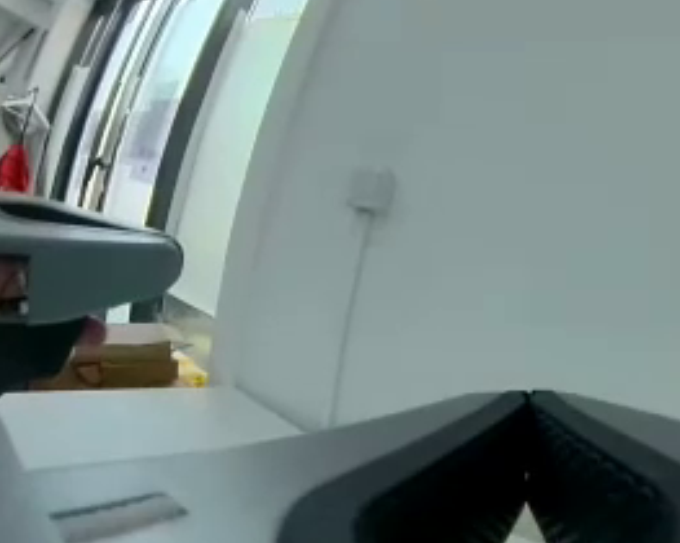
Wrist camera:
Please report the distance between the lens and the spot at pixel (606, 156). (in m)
0.520
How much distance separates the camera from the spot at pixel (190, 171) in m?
1.846
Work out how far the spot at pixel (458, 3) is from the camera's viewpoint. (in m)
0.712
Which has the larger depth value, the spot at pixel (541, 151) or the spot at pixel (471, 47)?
spot at pixel (471, 47)
